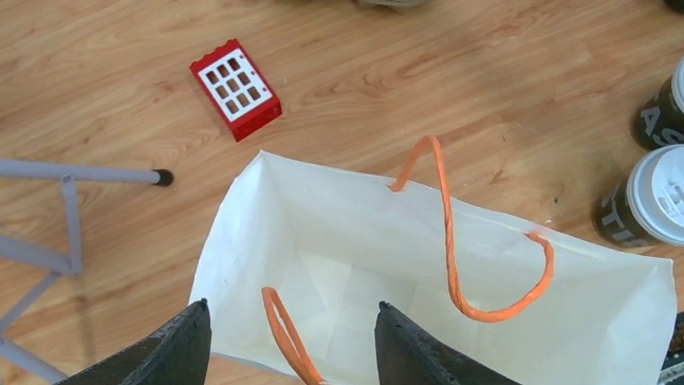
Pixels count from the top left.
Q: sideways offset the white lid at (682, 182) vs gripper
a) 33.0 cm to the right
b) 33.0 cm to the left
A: a)
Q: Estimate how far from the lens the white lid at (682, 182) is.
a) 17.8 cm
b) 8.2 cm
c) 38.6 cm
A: c)
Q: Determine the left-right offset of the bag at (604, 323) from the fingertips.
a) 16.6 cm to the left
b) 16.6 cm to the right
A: b)
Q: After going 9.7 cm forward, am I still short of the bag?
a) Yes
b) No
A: b)
